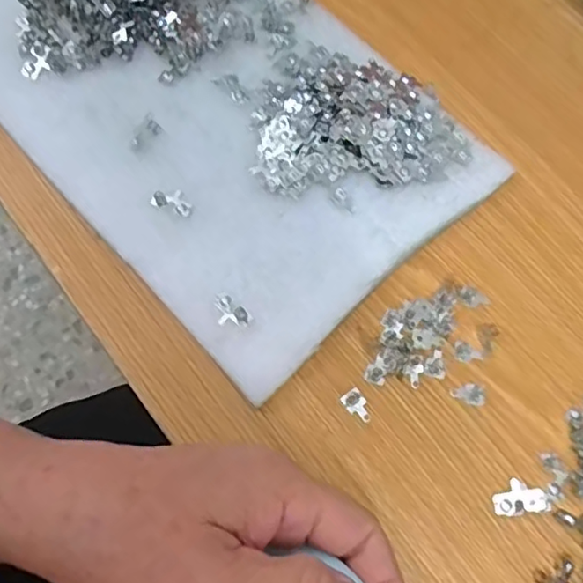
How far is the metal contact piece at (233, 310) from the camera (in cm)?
28.5
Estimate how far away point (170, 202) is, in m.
0.30
